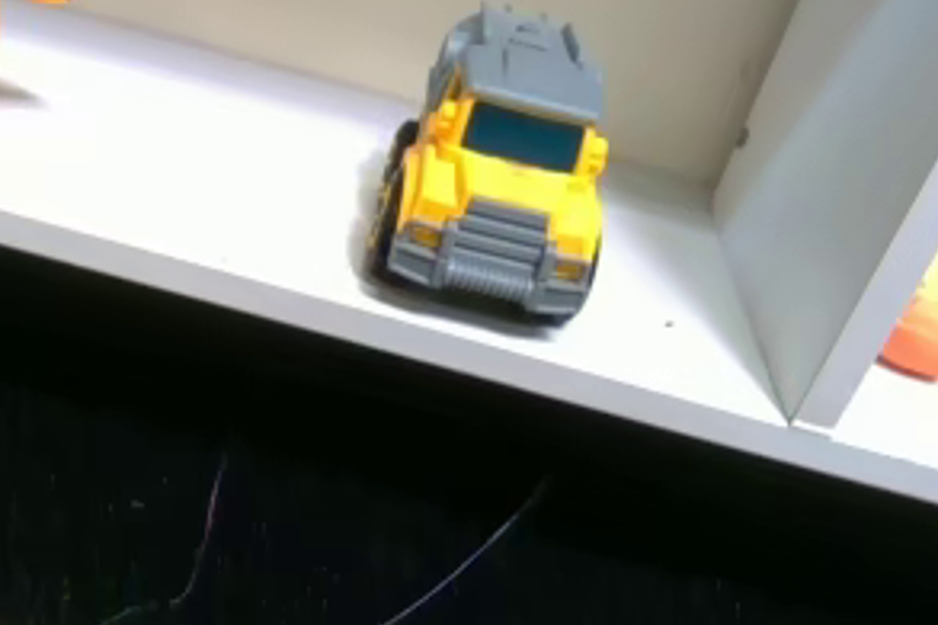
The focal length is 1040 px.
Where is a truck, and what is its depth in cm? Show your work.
Location: (504, 161)
Edges: (472, 292), (546, 16)
Size in pixels = √((546 - 472)² + (292 - 16)²) = 286 px
Real size ≈ 8.1 cm
Depth = focal length × real size / size in pixels = 1040 × 8.1 / 286 = 29.5 cm
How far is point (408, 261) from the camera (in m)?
0.292
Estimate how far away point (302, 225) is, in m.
0.333
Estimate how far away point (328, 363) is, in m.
0.447
